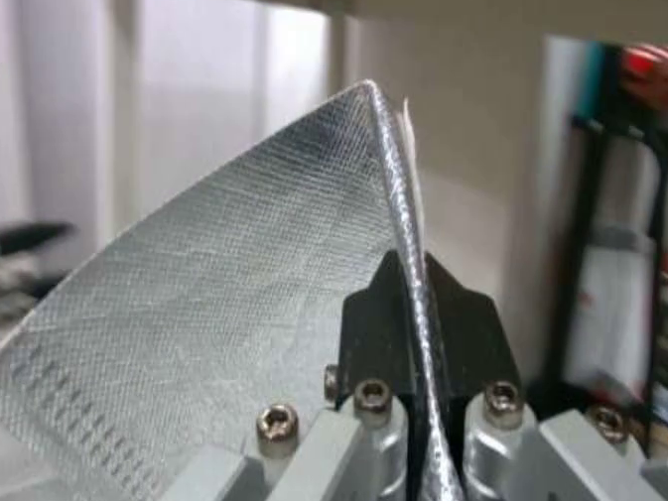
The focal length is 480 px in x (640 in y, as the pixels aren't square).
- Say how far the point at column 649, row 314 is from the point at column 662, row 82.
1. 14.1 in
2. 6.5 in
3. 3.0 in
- 1.
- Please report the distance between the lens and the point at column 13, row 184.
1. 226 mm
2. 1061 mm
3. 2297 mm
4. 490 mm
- 2.
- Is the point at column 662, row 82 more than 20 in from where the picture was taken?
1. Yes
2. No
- 1.
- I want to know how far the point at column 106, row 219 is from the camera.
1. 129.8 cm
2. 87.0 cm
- 2.
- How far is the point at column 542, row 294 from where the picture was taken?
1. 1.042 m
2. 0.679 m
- 1.
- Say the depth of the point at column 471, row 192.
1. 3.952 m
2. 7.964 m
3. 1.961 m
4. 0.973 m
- 4.
